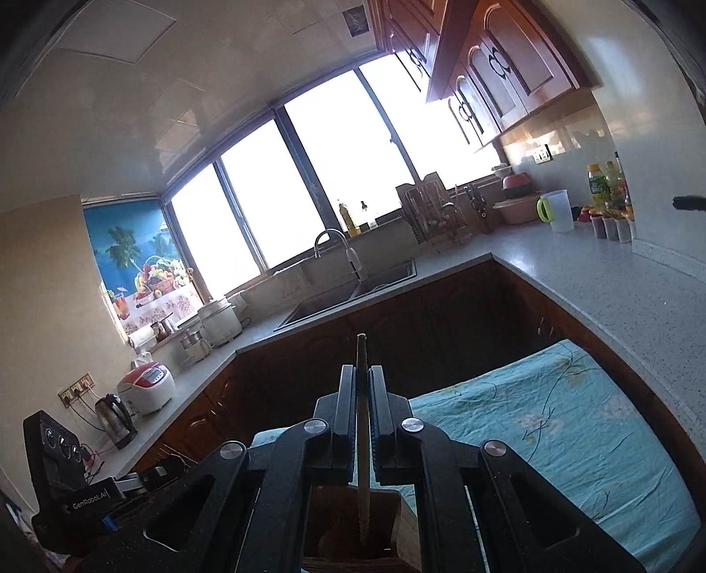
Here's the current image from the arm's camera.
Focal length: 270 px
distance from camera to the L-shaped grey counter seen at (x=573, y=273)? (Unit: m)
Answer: 0.545 metres
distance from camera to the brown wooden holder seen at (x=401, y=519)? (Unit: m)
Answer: 0.180 metres
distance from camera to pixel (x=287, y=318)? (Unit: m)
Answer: 1.583 metres
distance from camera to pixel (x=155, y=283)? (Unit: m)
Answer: 1.678 metres
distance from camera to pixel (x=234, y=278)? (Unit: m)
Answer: 2.099 metres
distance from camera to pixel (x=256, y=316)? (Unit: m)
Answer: 1.939 metres
